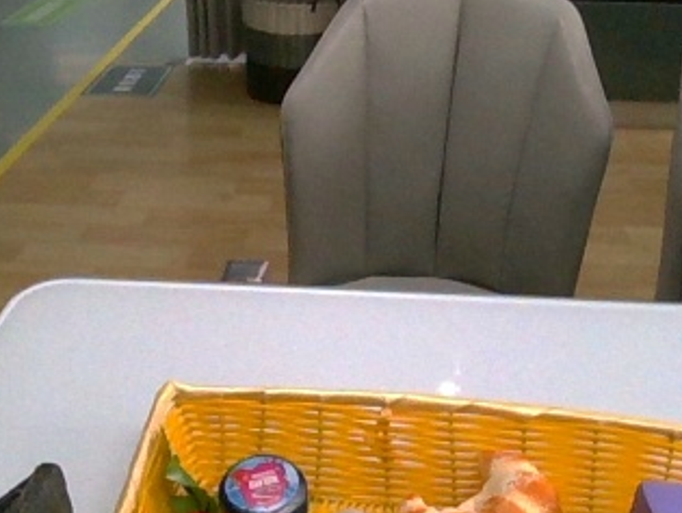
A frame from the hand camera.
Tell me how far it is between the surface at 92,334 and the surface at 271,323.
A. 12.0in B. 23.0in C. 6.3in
C. 6.3in

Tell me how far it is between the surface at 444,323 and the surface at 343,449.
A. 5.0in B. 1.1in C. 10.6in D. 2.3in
C. 10.6in

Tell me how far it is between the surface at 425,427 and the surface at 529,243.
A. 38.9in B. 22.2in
B. 22.2in

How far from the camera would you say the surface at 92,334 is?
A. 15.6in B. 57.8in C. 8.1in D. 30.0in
D. 30.0in

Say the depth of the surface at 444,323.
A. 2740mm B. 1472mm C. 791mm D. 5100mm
C. 791mm

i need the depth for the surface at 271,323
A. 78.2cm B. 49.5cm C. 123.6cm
A. 78.2cm

